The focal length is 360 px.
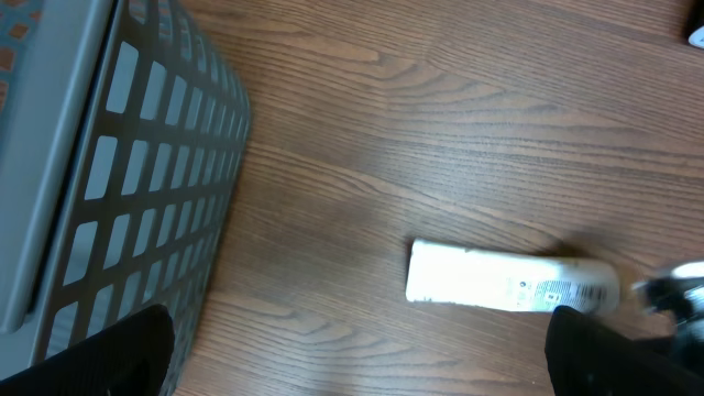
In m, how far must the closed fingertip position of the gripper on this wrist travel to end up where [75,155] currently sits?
0.11

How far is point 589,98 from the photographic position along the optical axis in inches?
13.96

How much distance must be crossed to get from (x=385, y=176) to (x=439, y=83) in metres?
0.11

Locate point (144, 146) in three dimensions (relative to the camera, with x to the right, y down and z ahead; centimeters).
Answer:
(-9.9, -2.5, 16.7)

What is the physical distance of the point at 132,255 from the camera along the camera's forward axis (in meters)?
0.19

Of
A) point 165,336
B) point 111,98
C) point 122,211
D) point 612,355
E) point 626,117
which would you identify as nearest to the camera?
point 612,355

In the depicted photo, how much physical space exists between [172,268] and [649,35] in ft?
1.56

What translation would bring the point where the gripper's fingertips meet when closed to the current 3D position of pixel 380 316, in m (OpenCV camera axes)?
(0.029, 0.091, 0.286)

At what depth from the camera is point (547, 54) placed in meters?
0.35

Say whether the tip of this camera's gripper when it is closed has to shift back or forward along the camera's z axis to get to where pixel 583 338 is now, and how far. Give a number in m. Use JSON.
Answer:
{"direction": "back", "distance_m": 0.021}

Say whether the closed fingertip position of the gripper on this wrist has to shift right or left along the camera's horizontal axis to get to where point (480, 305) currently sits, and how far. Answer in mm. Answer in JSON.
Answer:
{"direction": "right", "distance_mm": 125}

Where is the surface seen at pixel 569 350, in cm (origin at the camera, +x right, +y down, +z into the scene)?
(4.8, 3.4, 7.8)

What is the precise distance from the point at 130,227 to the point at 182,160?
52mm

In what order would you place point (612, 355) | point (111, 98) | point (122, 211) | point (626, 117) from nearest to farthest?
point (612, 355)
point (111, 98)
point (122, 211)
point (626, 117)

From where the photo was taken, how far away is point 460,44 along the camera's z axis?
1.173 feet

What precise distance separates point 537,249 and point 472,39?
0.22 meters

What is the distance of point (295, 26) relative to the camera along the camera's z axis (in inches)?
14.34

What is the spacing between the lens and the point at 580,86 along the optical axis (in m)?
0.35

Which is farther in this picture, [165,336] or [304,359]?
[304,359]

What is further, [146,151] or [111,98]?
[146,151]

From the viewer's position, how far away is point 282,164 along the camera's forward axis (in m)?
0.38

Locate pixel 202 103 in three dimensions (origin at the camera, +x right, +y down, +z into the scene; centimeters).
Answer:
(-9.3, -5.9, 21.8)

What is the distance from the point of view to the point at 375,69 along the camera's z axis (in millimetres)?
363

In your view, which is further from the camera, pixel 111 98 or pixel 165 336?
pixel 111 98

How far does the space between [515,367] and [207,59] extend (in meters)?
0.40

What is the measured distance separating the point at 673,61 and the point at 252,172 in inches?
17.18

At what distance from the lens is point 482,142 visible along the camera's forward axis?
0.36 m
